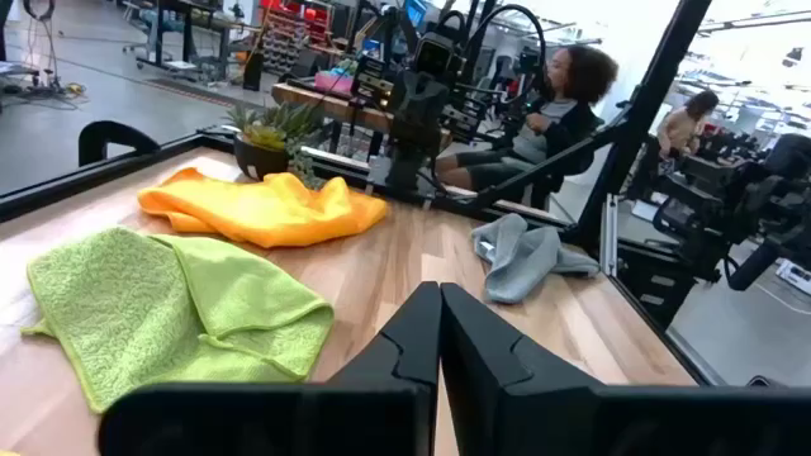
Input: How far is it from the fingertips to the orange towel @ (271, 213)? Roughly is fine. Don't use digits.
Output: Forty-three centimetres
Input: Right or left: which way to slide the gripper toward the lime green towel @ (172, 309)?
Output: Left
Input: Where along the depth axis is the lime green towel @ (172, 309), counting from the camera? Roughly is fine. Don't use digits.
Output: Thirty-one centimetres
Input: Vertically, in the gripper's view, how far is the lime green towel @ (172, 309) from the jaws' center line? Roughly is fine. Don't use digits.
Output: Down by eleven centimetres
